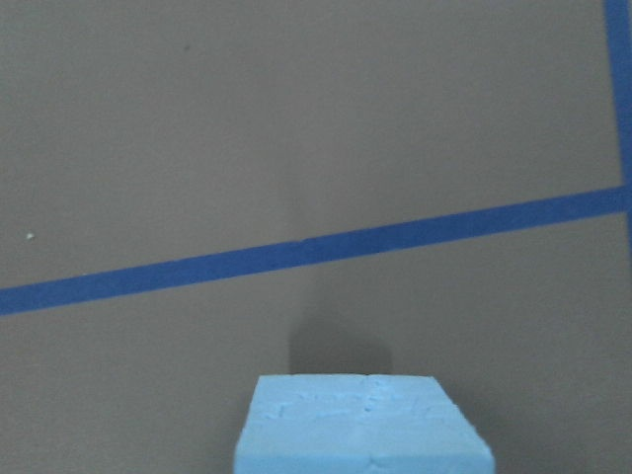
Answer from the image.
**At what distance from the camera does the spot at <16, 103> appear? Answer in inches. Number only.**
6.6

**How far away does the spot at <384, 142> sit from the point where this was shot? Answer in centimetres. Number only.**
17.3

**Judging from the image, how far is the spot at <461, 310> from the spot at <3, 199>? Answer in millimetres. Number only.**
178

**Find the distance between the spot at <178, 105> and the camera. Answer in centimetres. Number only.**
17.0

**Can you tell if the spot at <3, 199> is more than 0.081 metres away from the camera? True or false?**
true

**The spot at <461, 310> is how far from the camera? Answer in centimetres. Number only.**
17.6

